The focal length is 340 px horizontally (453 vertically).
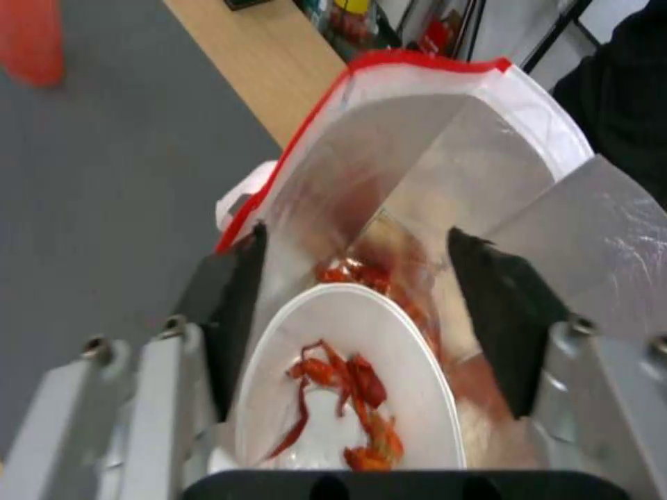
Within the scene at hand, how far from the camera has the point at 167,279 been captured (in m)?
0.381

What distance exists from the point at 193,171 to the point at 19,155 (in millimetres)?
173

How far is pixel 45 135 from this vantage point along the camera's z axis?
14.77 inches

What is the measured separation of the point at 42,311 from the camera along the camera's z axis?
1.046 feet

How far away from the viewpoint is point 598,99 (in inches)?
25.31

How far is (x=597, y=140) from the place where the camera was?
0.639 meters

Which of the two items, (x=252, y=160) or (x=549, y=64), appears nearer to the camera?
(x=252, y=160)

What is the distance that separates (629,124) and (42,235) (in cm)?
86.7

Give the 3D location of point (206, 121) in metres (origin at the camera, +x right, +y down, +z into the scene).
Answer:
(-0.182, -0.136, 0.482)

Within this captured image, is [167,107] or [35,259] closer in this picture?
[35,259]

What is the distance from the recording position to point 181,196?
16.71 inches

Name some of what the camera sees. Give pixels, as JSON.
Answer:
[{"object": "large white bowl", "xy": [347, 410]}]

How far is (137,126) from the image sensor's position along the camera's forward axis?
0.429 metres

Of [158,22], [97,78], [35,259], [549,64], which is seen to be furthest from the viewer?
[549,64]

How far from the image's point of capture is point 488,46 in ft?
7.596

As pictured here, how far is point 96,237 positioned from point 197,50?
278 millimetres

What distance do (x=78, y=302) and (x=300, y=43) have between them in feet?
1.652

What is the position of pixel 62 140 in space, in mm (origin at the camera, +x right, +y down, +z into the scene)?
(-310, -92, 381)
